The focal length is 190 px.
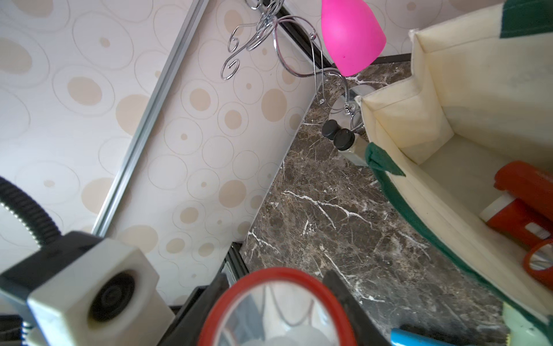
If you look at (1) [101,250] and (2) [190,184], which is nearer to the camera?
(1) [101,250]

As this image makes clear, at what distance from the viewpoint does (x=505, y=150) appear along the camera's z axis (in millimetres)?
284

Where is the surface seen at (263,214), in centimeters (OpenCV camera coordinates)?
(-4.4, 14.2, 69.1)

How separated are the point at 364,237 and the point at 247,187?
445 millimetres

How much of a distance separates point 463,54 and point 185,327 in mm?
327

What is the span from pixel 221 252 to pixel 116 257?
2.442ft

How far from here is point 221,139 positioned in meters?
0.631

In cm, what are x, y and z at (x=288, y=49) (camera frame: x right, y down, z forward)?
(4.5, -38.4, 65.2)

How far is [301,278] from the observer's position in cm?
7.1

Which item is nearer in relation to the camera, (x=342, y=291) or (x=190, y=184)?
(x=342, y=291)

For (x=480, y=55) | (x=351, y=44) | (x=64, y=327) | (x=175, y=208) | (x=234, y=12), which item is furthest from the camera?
(x=175, y=208)

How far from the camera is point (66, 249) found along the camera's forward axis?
0.272 feet

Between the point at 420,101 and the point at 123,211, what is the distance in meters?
0.711

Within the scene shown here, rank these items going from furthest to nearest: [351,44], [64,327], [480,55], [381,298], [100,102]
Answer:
[100,102], [381,298], [351,44], [480,55], [64,327]

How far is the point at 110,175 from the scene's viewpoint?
0.505m

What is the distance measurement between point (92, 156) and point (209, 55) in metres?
0.383

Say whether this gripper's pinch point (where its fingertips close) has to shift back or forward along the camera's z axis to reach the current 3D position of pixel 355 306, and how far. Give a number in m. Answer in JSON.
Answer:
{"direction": "back", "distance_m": 0.025}

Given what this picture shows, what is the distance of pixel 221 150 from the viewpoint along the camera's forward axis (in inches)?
25.22

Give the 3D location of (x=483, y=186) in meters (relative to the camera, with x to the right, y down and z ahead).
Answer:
(0.318, 0.021, 0.295)

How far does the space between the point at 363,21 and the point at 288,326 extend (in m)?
0.362

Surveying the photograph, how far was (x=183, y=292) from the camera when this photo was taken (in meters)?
0.737

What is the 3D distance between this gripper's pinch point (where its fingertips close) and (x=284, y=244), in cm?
49.8

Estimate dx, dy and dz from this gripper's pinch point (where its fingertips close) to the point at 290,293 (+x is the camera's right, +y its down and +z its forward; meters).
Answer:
(0.005, -0.010, -0.026)

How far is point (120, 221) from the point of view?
21.88 inches

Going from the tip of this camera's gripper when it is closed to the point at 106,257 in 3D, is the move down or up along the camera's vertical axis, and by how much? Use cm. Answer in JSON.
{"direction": "up", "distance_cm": 1.7}

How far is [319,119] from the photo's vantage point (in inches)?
24.88
